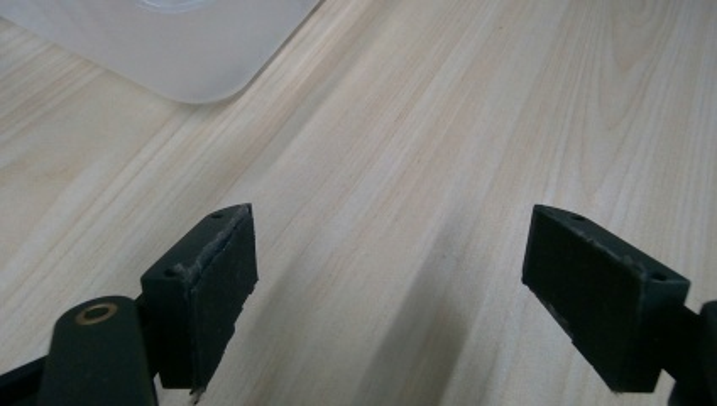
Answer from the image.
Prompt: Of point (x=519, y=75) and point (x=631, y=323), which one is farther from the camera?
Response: Point (x=519, y=75).

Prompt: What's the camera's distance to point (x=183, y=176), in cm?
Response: 13.5 centimeters.

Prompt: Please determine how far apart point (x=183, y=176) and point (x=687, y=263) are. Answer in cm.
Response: 19.5 centimeters.

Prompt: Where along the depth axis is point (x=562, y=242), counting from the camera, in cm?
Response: 8.2 centimeters.

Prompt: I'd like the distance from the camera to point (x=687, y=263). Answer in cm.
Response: 14.1 centimeters.

